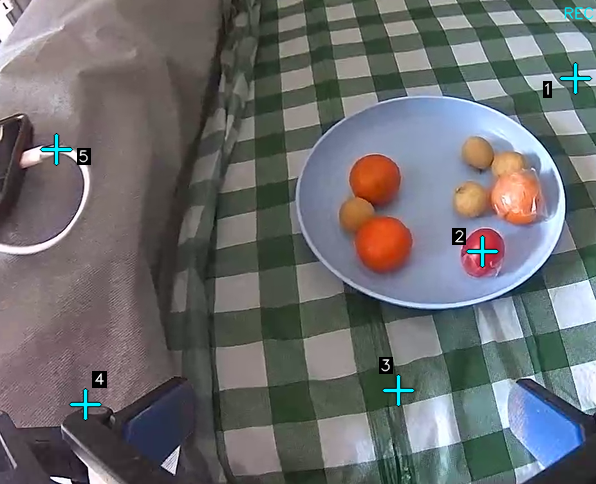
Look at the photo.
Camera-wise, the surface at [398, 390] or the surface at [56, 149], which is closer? surface at [56, 149]
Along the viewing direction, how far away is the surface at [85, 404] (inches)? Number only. 9.0
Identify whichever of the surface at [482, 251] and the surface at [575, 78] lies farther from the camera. surface at [575, 78]
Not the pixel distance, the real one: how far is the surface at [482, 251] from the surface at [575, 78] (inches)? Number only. 10.2
